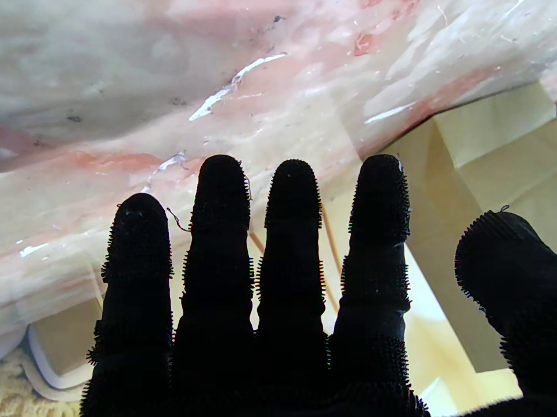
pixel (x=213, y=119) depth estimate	13 centimetres
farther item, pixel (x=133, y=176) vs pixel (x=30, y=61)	pixel (x=133, y=176)
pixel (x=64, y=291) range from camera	32 centimetres
